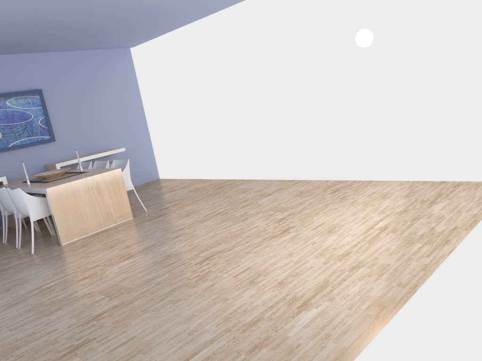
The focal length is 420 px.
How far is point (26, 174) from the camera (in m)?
5.652
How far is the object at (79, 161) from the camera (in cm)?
618.8
